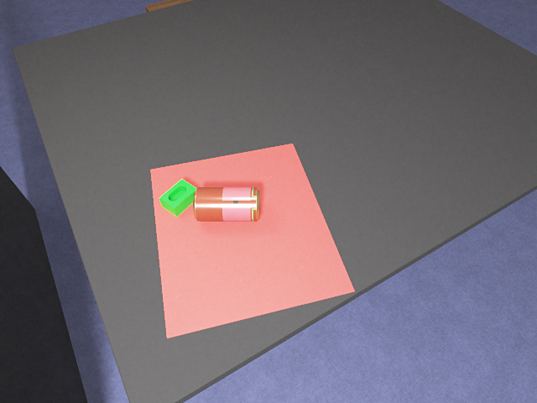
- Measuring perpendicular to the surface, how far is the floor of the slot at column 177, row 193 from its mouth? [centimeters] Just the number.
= 1.4
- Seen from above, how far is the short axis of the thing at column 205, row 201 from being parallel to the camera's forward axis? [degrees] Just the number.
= 0
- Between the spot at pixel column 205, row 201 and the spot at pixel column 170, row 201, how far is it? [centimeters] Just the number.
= 8.8
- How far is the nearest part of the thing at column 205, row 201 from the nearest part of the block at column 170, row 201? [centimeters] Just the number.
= 1.2
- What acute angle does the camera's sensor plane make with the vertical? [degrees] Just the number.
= 53
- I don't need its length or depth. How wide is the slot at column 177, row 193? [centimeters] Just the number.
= 2.2
